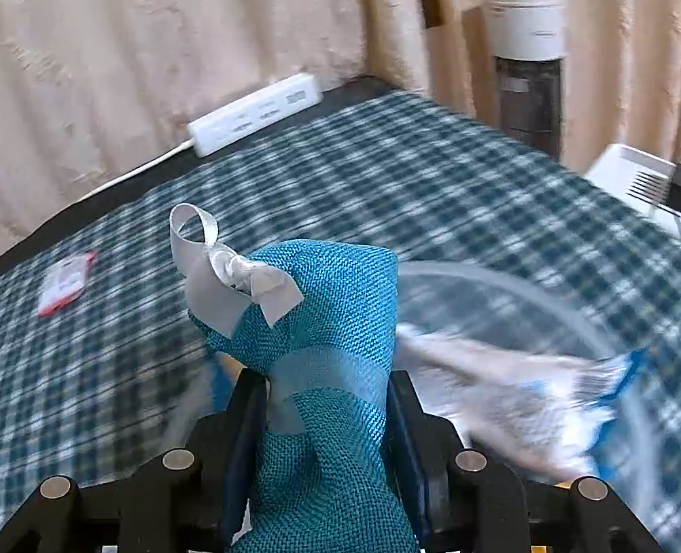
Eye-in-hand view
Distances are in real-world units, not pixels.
- est. distance the spot at [9, 232] to the spot at [373, 97]: 579 mm
- range to the spot at [301, 131]: 492 mm
- the spot at [9, 232] depth value: 490 mm
- the spot at [475, 469] depth estimate: 75 mm
- dist the spot at [465, 10] to the spot at [98, 477]: 691 mm
- viewer distance to the spot at [407, 304]: 235 mm
- camera proximity the spot at [373, 97] vs the spot at [98, 477]: The spot at [98, 477]
- depth to the spot at [465, 10]: 509 mm
